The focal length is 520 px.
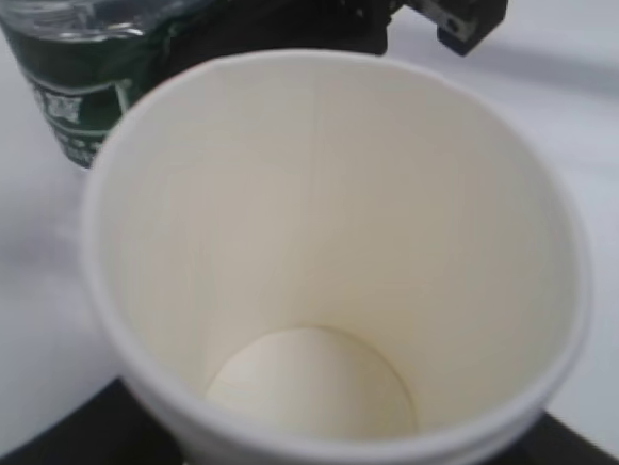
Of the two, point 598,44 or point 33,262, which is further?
point 598,44

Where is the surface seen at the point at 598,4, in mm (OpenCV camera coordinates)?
(262, -207, 473)

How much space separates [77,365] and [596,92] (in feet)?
1.155

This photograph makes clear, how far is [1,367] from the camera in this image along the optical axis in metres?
0.187

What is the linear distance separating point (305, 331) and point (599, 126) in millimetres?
260

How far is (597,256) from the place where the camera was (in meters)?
0.244

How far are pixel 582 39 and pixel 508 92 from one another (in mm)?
122

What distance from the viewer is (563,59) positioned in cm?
38.9

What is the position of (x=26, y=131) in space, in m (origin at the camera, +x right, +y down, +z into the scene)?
(-0.155, -0.055, 0.286)

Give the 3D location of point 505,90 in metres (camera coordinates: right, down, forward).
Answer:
(0.132, -0.096, 0.351)

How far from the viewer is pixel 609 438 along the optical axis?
7.20 inches

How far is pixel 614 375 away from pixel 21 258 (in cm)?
24.0

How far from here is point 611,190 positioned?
0.280m

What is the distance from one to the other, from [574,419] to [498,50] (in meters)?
0.293

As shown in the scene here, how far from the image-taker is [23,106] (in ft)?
0.992

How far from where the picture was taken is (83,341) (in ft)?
0.650

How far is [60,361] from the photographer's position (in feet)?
0.628

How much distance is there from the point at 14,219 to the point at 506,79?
1.026 ft

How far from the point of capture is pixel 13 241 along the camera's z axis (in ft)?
0.752
